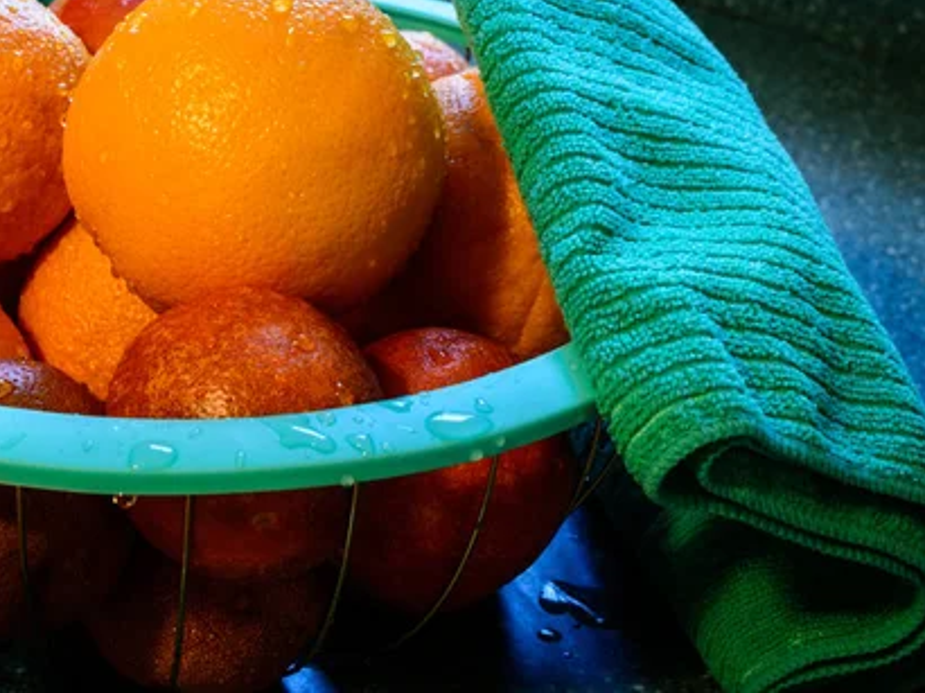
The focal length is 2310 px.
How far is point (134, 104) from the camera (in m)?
0.531
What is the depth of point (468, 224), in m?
0.576
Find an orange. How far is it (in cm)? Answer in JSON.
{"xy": [256, 138], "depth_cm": 52.1}
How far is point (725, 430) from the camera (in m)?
0.472
